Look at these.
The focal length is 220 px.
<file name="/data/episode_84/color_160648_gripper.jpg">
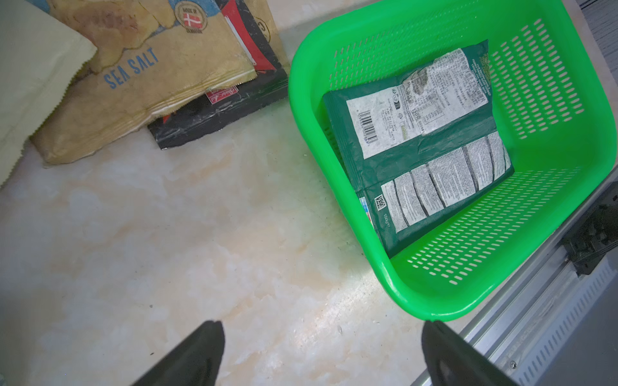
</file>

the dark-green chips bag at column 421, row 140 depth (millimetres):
256
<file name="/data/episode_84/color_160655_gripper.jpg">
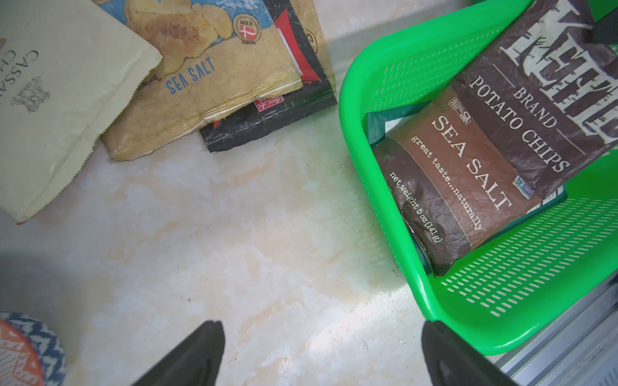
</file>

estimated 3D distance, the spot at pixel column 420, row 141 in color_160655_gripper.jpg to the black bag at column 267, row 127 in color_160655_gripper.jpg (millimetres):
167
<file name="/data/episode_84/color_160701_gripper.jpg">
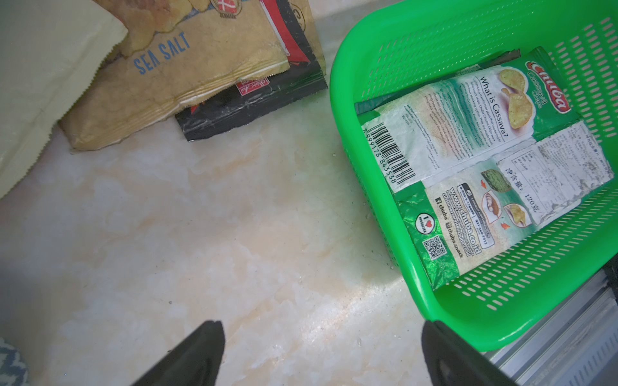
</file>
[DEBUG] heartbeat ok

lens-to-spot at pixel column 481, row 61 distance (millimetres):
266
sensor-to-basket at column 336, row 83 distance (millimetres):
155
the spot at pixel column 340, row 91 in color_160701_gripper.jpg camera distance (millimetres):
154
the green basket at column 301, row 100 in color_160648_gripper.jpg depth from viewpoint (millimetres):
170
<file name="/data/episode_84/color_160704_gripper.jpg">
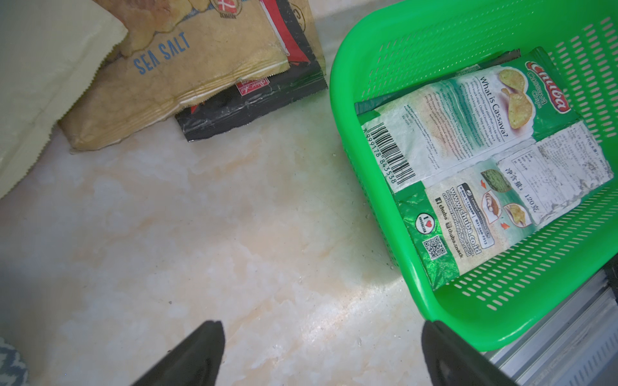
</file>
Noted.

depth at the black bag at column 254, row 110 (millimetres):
220
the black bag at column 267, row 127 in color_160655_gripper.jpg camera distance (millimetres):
240
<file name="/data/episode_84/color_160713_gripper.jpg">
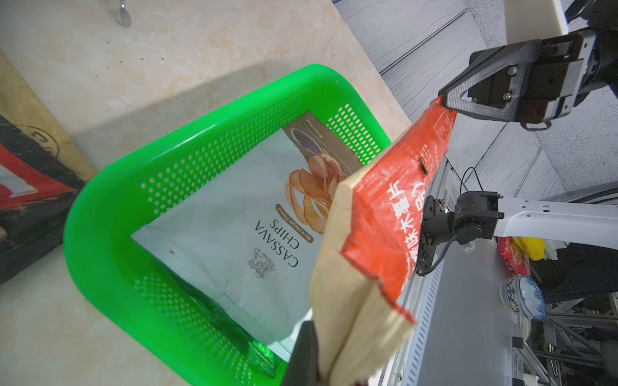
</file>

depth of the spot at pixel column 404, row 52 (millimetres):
598
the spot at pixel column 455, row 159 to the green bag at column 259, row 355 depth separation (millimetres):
494
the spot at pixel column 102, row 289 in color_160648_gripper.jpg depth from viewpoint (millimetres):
202
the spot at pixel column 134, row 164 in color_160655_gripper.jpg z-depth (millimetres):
224
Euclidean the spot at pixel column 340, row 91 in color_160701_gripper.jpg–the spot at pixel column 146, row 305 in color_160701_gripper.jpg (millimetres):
244
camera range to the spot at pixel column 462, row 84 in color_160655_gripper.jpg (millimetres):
248
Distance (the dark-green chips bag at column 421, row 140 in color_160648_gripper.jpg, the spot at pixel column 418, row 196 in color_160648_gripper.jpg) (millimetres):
61
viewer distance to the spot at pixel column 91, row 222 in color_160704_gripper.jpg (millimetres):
195
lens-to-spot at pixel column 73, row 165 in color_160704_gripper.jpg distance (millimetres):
195
